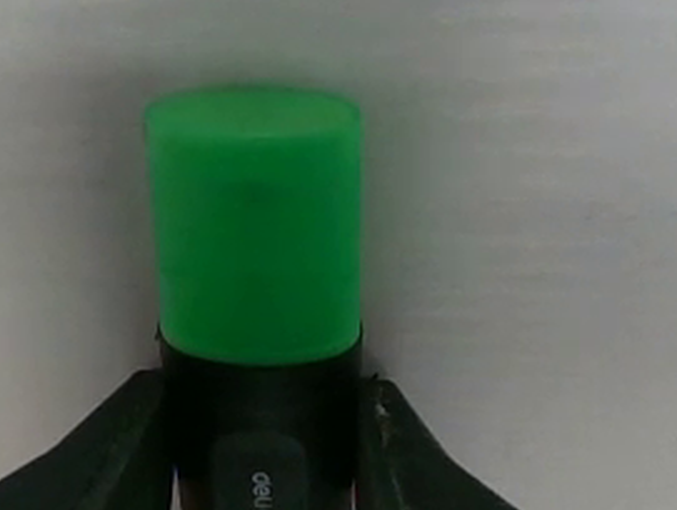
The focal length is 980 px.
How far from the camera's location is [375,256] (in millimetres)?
138

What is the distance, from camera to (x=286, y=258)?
0.119 metres

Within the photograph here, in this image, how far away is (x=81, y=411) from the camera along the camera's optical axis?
152 millimetres

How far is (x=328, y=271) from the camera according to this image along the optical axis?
0.123m

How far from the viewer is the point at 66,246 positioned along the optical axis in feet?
0.450

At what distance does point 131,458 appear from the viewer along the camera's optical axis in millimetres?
113

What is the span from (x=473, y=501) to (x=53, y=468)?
4.4cm

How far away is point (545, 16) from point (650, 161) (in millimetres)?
25

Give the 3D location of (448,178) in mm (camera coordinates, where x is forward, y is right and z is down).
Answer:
(132, 15, -10)

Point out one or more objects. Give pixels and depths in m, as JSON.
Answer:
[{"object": "green cap", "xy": [251, 213], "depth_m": 0.116}]

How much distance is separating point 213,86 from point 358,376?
4.5cm

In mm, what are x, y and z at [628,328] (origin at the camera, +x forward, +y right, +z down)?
(144, 42, 11)

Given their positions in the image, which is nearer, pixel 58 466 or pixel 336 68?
pixel 58 466

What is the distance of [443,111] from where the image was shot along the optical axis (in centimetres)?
12.8

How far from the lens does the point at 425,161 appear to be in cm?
13.1

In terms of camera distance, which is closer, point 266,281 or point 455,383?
point 266,281

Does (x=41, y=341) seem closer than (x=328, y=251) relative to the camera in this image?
No

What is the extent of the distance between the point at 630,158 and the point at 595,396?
0.039 meters
